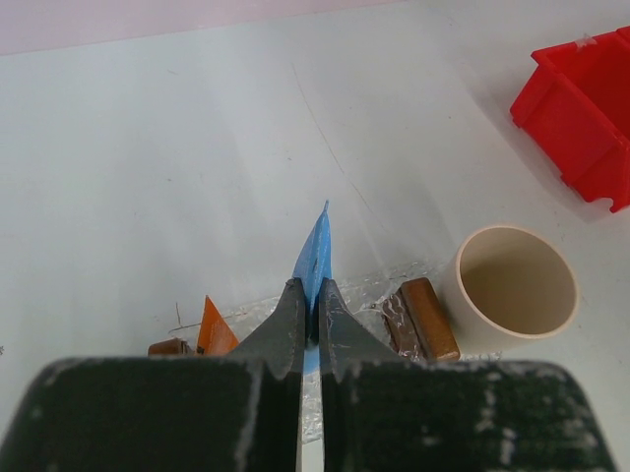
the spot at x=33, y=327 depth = 315 millimetres
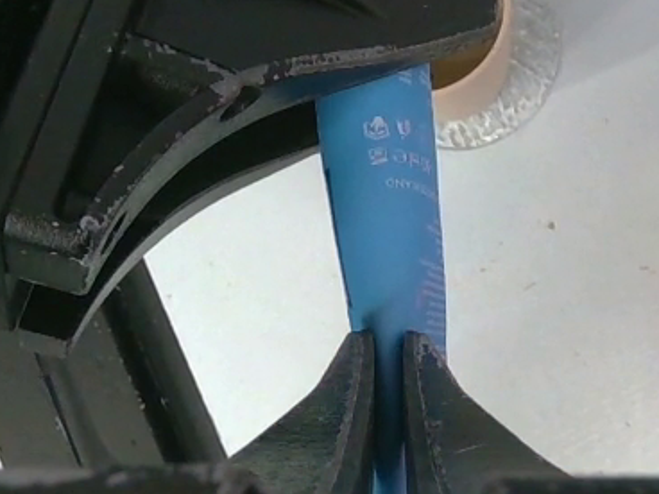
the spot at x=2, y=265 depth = 109 millimetres
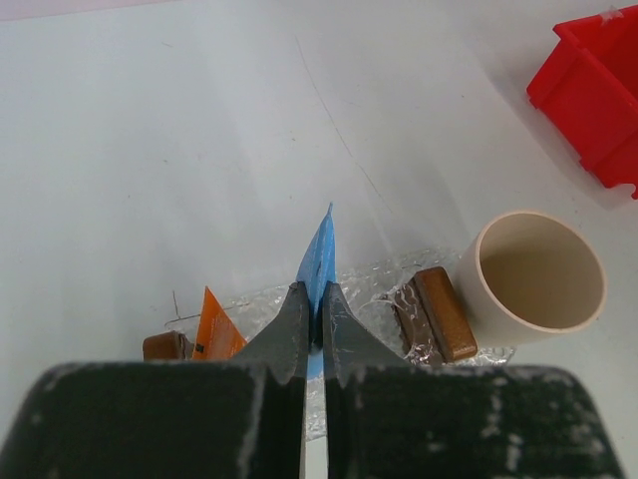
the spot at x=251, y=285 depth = 324 millimetres
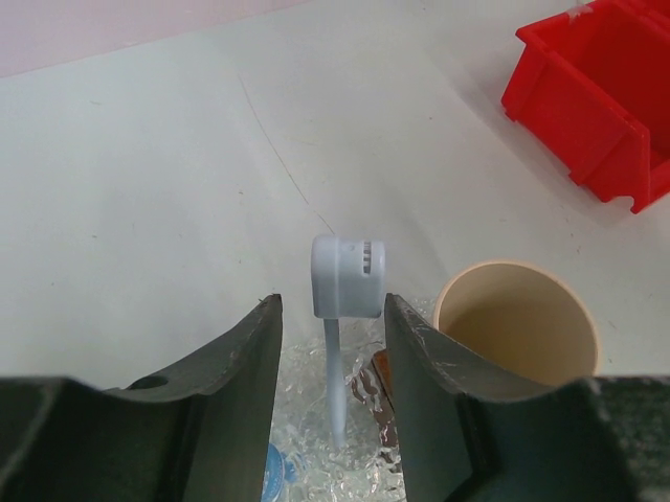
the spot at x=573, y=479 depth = 38 millimetres
